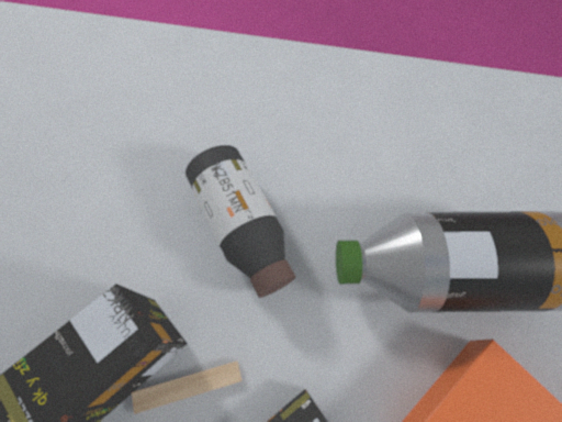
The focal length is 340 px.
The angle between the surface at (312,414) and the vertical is 90°.
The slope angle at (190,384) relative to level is 0°.
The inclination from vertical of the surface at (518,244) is 88°.
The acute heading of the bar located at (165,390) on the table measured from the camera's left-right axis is 16°.
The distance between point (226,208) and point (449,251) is 14 centimetres.
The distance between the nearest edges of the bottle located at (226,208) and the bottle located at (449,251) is 3 centimetres.
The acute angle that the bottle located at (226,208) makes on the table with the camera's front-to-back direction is 28°.
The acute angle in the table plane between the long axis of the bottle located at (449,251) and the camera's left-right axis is 1°.
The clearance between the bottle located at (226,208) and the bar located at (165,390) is 5 centimetres.
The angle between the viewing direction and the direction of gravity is 23°.
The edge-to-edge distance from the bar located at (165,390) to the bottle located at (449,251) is 9 centimetres.
